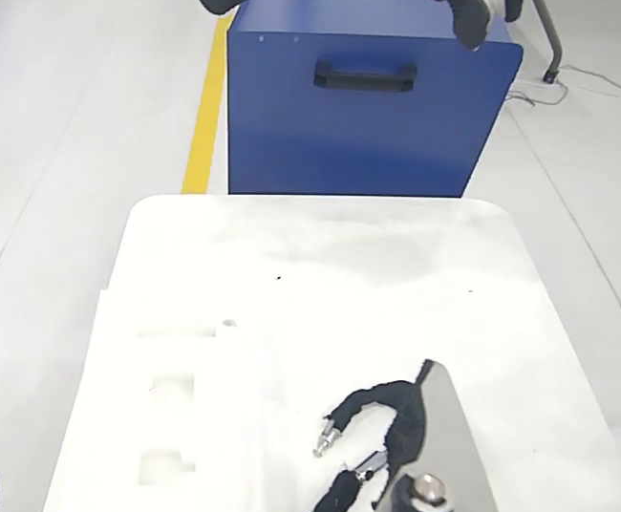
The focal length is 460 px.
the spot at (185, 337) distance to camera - 53 cm
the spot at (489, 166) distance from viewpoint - 211 cm
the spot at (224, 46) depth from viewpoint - 275 cm
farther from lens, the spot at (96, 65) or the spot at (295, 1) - the spot at (96, 65)
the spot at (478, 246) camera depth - 76 cm
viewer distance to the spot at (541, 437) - 53 cm
